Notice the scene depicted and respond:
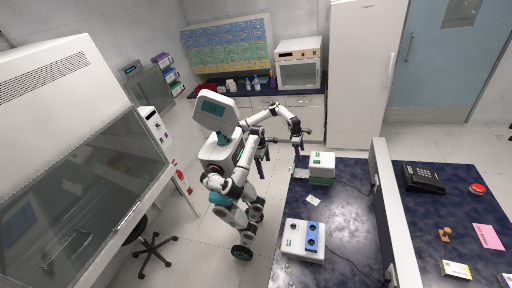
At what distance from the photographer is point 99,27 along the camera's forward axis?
6.204ft

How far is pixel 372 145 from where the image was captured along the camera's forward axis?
1411 millimetres

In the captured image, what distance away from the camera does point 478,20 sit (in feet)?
7.100

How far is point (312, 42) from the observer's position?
2.396 meters

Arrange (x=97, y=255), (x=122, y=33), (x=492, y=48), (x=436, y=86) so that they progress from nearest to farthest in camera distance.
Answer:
(x=97, y=255)
(x=122, y=33)
(x=492, y=48)
(x=436, y=86)

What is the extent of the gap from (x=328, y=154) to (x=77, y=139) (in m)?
1.524

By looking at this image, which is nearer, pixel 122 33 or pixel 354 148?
pixel 122 33

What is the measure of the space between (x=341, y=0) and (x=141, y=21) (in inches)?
79.81

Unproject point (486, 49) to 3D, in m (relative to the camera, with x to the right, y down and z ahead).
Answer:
(2.472, -1.013, 2.293)

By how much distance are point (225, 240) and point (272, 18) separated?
2.644 meters

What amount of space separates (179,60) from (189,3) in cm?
74.3

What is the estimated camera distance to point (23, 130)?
3.353ft

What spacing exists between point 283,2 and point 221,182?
2.435m

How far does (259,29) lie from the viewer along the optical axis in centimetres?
250.5

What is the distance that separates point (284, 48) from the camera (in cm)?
241.5

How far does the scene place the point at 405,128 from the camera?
9.730 feet

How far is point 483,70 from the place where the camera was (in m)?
2.418

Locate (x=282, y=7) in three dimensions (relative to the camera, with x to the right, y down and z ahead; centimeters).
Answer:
(31.7, -163.3, 255.8)

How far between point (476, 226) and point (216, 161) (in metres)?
1.391

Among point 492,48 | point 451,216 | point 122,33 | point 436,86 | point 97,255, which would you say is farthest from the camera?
point 436,86

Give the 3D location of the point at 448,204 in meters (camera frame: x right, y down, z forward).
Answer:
(1.080, 0.339, 1.200)

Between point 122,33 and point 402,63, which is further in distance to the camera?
point 402,63

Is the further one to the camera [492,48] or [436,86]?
[436,86]
